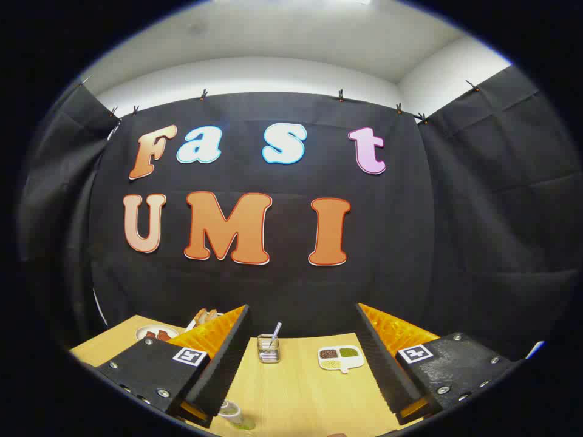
Query: how far away is the spot at x=190, y=274 from the camera in this shot
In centimetres, please. A rough figure will do.
Result: 73 cm
Query: Does the spot at x=338, y=130 or the spot at x=195, y=288 sit farther from the camera?
Result: the spot at x=338, y=130
Query: What's the range from the camera to the spot at x=158, y=209? In centimetres, please. A rough figure will do.
Result: 77 cm
Query: What distance separates the spot at x=289, y=291 from the camera? In centimetres, please. A rough figure will do.
Result: 73 cm
Query: Estimate the true distance between the spot at x=234, y=179 and the spot at x=190, y=274. In centimetres, please. A rough figure will do.
Result: 49 cm
Query: Along the viewing direction, how far away is the spot at x=234, y=179? In centimetres, please. A rough figure will do.
Result: 80 cm
